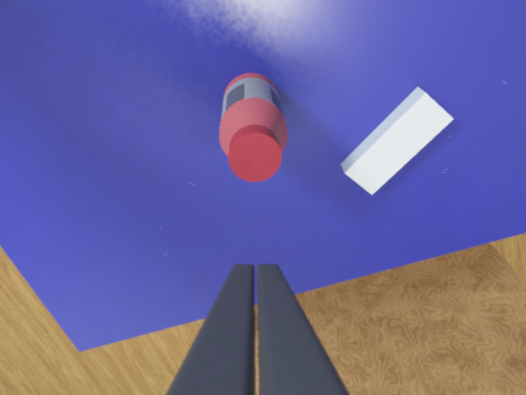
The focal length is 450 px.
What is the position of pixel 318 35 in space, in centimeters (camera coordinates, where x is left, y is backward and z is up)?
(-4.0, -32.5, 11.7)

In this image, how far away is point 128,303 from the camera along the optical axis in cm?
43.9

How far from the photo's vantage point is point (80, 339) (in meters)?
0.460

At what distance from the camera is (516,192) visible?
1.298ft

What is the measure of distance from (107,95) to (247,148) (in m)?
0.153

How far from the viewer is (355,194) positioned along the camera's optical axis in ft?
1.279

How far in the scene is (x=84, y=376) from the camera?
5.816 feet

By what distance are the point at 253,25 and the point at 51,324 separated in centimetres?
164.2

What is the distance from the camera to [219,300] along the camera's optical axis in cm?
12.3

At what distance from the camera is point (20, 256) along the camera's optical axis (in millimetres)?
407

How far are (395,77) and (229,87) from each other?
0.126 m

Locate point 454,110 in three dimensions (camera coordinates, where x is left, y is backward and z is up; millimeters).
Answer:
(-149, -357, 68)

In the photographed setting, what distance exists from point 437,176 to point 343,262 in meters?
0.112

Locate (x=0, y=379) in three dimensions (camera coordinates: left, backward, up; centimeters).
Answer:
(107.8, -176.6, -75.0)

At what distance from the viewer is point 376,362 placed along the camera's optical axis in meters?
0.716

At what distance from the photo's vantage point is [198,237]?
0.404 m
